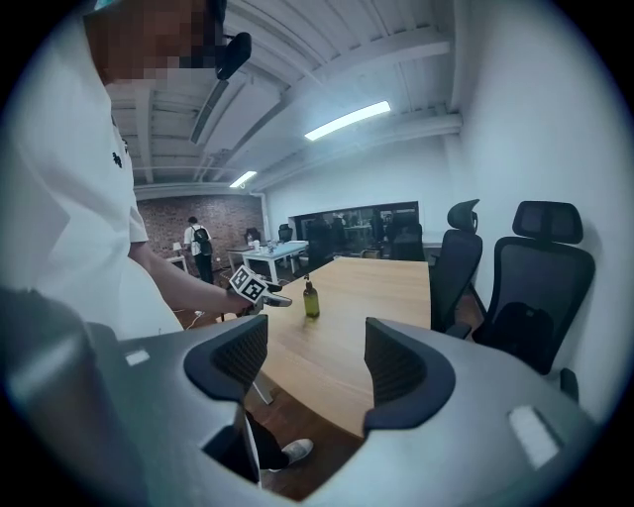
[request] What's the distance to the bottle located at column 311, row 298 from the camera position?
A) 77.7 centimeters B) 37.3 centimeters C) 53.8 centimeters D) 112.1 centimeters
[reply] C
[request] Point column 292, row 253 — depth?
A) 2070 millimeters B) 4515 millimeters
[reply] A
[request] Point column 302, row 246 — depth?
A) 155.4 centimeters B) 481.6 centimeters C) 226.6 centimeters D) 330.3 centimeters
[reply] C
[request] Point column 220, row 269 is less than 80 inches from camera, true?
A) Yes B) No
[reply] B
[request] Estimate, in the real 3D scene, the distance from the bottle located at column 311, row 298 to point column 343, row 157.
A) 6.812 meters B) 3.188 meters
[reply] B
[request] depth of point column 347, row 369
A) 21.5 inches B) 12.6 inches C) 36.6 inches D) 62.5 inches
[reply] B
